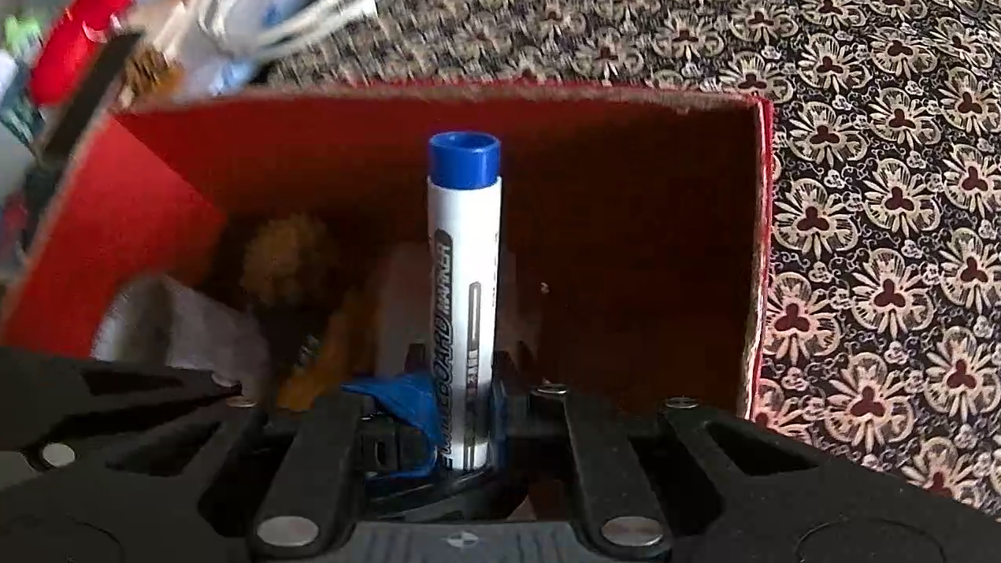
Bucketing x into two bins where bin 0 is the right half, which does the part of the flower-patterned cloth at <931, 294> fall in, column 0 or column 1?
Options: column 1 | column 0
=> column 0
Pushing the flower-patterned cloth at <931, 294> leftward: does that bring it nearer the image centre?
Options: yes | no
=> yes
